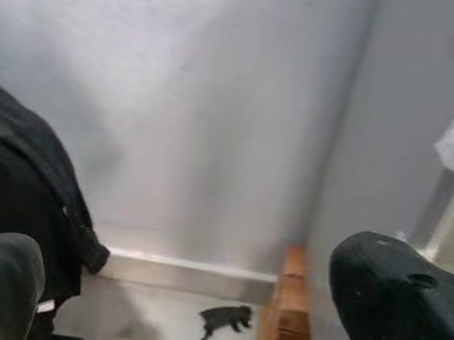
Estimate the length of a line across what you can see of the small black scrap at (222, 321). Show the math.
Real size ≈ 12.3 cm
Edge pixels: (203, 328), (251, 311)
Apparent size = √((251 − 203)² + (328 − 311)²) = 51 px
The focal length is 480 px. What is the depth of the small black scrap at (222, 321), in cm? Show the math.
Depth = focal length × real size ÷ apparent size = 480 × 12.3 ÷ 51 = 115.8 cm
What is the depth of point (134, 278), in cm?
116.1
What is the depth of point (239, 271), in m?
1.095
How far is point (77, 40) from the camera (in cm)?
86.2
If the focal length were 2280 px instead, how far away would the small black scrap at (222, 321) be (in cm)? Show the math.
Depth = focal length × real size ÷ apparent size = 2280 × 12.3 ÷ 51 = 549.9 cm
